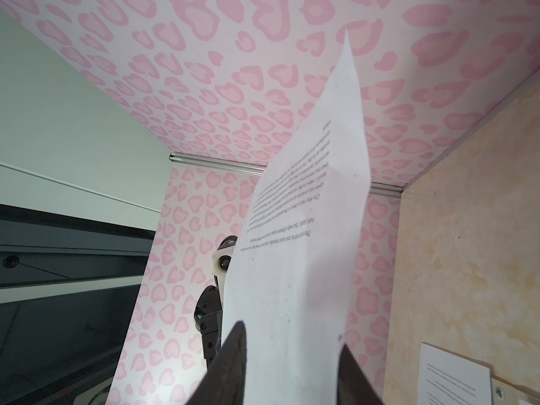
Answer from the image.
**Question:** Which is nearer to us in this shot, point (519, 377) or point (187, 217)?
**Answer:** Point (519, 377).

**Question:** Work out how far point (291, 108) is from the camera's viewpoint.
**Answer:** ~53.7 cm.

**Question:** Not the pixel distance, the real one: how far is point (208, 247) from point (187, 217)?
**Answer:** ~15.8 cm.

**Question:** point (342, 361) or point (374, 261) nearer to camera
**Answer:** Point (342, 361).

**Question:** From the camera's point of view, is point (208, 247) more than 40 cm away? Yes or no?
**Answer:** Yes.

**Question:** please estimate depth for point (476, 383)
**Answer:** ~29.2 cm.

**Question:** Give the 3D distance separating point (476, 383) and point (519, 377).
**Answer:** ~7.6 cm.

